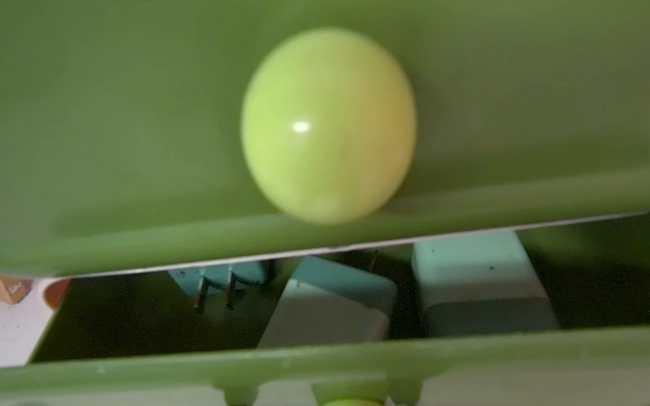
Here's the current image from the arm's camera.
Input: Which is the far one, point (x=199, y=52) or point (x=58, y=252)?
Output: point (x=58, y=252)
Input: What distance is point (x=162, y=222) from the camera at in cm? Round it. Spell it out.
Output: seven centimetres
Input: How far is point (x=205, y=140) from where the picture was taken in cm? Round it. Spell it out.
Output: six centimetres
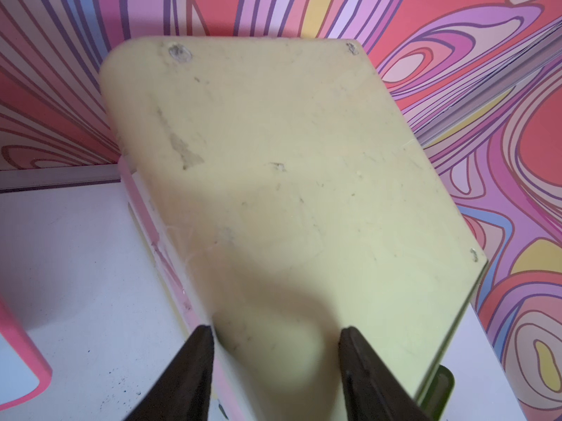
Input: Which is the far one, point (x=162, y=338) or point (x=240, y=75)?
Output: point (x=162, y=338)
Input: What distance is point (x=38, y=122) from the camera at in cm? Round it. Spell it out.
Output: twenty-three centimetres
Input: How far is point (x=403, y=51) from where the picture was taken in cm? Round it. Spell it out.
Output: thirty-three centimetres
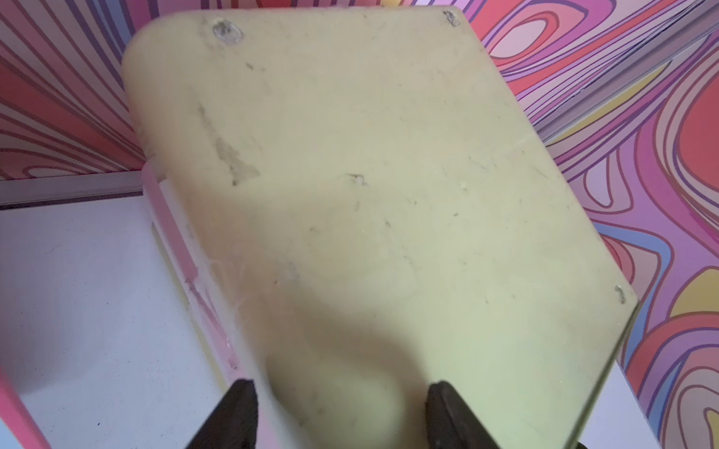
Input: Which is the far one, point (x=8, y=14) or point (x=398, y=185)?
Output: point (x=8, y=14)
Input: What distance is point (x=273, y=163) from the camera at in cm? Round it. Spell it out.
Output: eleven centimetres
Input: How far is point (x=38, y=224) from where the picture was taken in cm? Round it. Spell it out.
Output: twenty-five centimetres
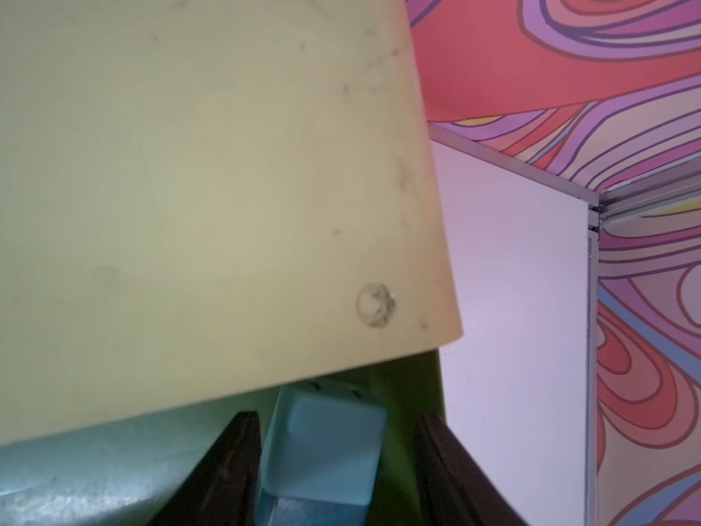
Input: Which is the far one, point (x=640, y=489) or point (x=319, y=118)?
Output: point (x=640, y=489)
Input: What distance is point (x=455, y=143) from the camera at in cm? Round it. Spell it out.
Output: thirty-seven centimetres
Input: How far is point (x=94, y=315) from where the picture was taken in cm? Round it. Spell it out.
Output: six centimetres
